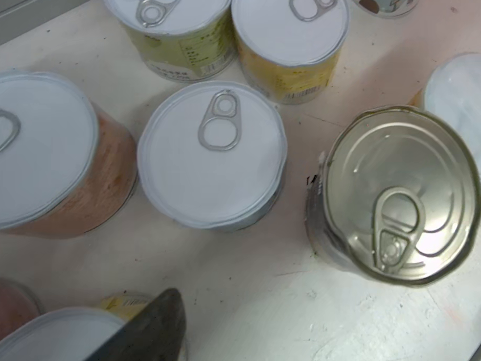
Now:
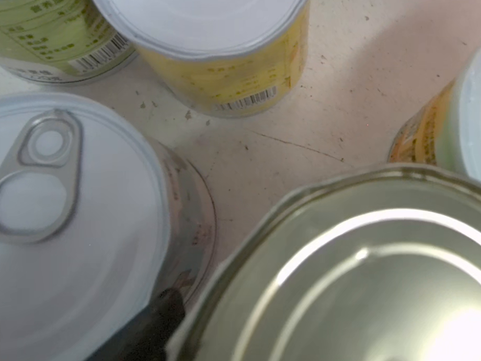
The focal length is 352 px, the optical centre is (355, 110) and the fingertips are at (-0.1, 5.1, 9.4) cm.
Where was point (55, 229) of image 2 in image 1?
[232, 145]
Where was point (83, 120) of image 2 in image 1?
[238, 94]
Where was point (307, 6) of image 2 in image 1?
[345, 39]
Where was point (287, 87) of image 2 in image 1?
[324, 86]
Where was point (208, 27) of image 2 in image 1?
[294, 50]
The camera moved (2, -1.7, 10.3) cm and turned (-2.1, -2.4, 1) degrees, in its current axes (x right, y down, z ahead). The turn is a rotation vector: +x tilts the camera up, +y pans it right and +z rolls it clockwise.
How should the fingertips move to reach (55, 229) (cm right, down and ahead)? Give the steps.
Same point in image 1: (232, 145)
Lens distortion: small
Without the rotation = (232, 145) rotated by (2.1, 2.4, -1) degrees = (249, 134)
Shift in x = 249 − 55 = 194 px
Pixels from centre = 249 − 355 = -106 px
Depth = (focal length × move right − pixels from centre × move ahead) ÷ shift = (352 × 2 − (-106) × 10.3) ÷ 194 = (704 − (-1091.8)) ÷ 194 = 1795.8 ÷ 194 = 9.3 cm
Right of the camera ≈ -8.0 cm
Down from the camera ≈ 2.9 cm
From the fingertips = (right, down, depth) − fingertips = (-8.0, 2.9, 9.3) − (-0.1, 5.1, 9.4) = (-7.9, -2.2, -0.1) cm
Between the fingers? no
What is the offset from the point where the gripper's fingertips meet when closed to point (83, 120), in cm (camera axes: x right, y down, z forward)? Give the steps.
Same point in image 1: (238, 94)
Lens distortion: small
Without the rotation = (238, 94) rotated by (2.1, 2.4, -1) degrees = (254, 83)
Shift in x = 254 − 83 = 171 px
Pixels from centre = 254 − 355 = -101 px
Depth = (focal length × move right − pixels from centre × move ahead) ÷ shift = (352 × 2 − (-101) × 10.3) ÷ 171 = (704 − (-1040.3)) ÷ 171 = 1744.3 ÷ 171 = 10.2 cm
Right of the camera = (x − centre x) × depth ÷ focal length = (83 − 355) × 10.2 ÷ 352 = -7.9 cm
Down from the camera = (y − centre y) × depth ÷ focal length = (120 − 110) × 10.2 ÷ 352 = 0.3 cm
From the fingertips = (right, down, depth) − fingertips = (-7.9, 0.3, 10.2) − (-0.1, 5.1, 9.4) = (-7.8, -4.8, 0.8) cm
Between the fingers? no
